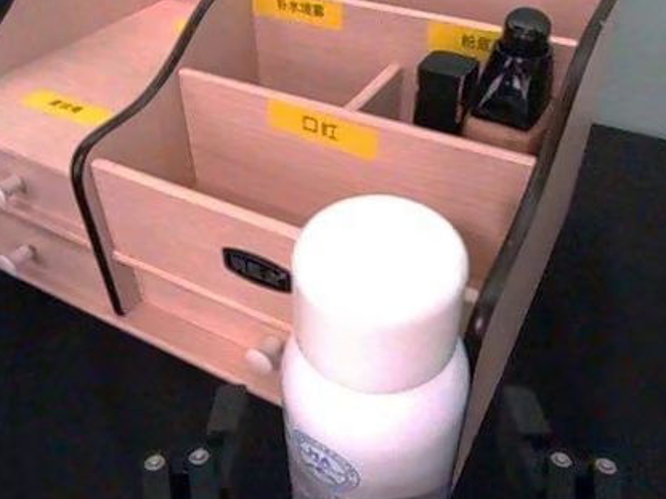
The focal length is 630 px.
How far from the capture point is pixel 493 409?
0.269m

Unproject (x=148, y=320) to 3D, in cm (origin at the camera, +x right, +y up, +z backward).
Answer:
(-8.5, -3.2, -29.7)

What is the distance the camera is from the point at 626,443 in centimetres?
25.4

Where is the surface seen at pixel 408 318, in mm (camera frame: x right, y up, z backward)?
(14, -12, -115)

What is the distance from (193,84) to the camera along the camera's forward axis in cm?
27.2

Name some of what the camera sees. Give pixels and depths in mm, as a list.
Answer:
- bottle (374, 363): 123 mm

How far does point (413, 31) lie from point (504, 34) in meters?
0.059

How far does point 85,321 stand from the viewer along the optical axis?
306 mm

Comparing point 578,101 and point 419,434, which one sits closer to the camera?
point 419,434

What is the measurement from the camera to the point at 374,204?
133 millimetres

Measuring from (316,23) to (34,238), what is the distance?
16.9cm

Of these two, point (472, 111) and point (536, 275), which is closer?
point (472, 111)

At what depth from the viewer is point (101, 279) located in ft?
0.963

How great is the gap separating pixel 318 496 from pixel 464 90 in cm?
15.1

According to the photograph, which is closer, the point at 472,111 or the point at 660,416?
the point at 472,111

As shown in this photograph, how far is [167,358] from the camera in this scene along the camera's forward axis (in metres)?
0.288

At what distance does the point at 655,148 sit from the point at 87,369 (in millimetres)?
366

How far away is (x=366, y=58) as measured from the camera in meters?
0.291
